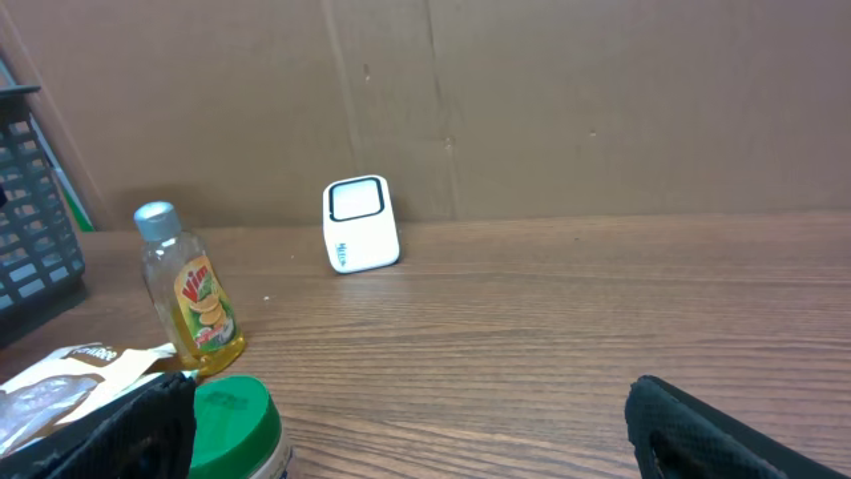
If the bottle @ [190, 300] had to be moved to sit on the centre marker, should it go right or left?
right
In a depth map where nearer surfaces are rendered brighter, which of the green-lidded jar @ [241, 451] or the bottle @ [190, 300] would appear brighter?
the green-lidded jar
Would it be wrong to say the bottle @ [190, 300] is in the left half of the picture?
no
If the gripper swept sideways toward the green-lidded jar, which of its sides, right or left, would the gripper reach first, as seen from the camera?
right
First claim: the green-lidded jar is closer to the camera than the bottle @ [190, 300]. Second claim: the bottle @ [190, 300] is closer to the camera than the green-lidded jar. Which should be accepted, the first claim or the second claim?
the first claim
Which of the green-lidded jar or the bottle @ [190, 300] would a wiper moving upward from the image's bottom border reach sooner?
the green-lidded jar
